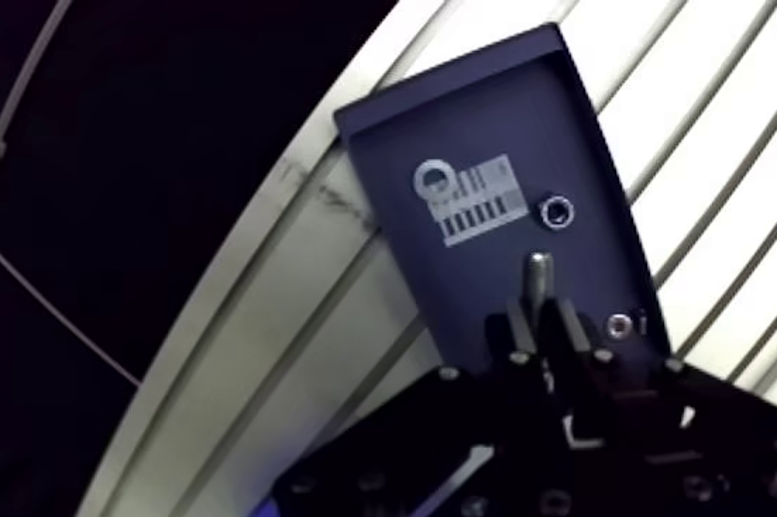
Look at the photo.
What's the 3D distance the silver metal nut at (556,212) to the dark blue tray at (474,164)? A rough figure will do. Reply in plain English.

roughly 2 in

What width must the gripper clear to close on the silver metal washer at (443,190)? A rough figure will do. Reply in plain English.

1 in, roughly.

